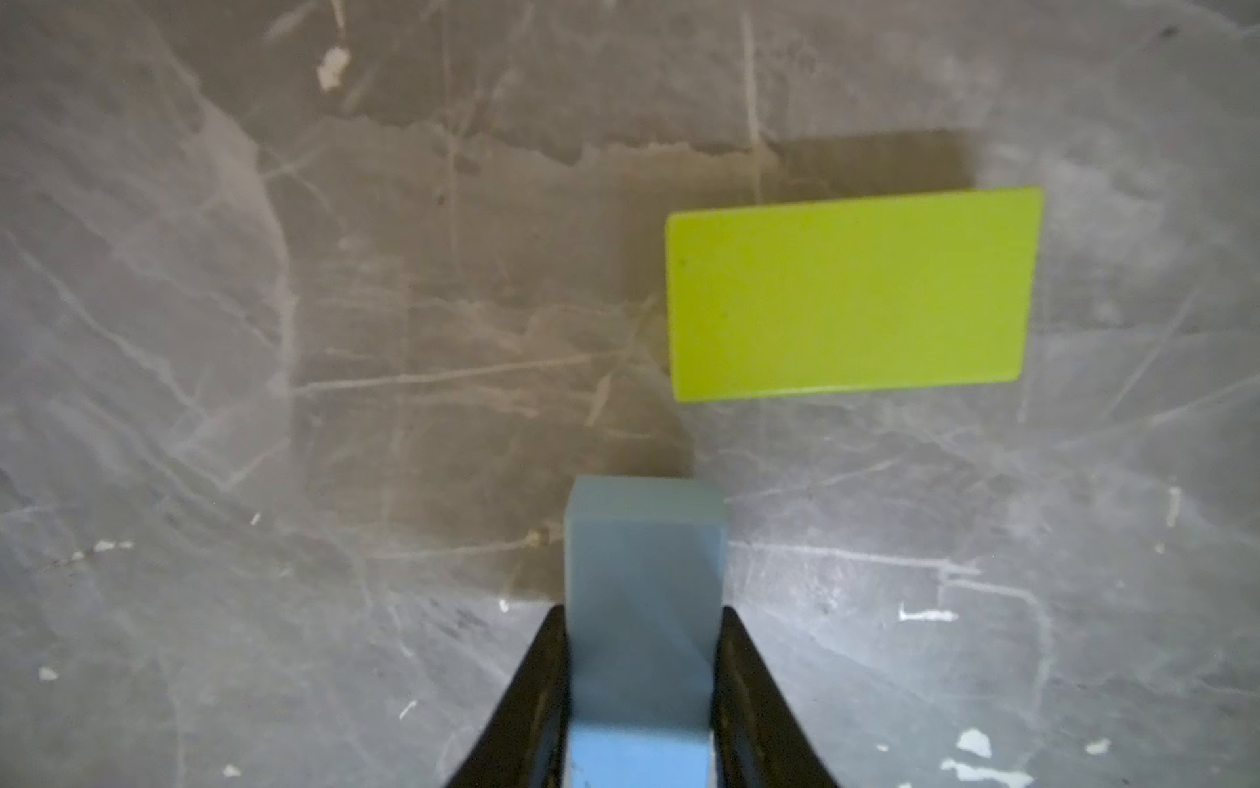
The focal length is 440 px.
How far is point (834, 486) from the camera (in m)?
0.10
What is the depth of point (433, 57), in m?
0.08
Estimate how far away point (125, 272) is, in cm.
9.1
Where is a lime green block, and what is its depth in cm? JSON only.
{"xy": [842, 293], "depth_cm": 7.4}
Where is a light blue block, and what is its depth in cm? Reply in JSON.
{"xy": [645, 529], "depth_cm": 7.6}
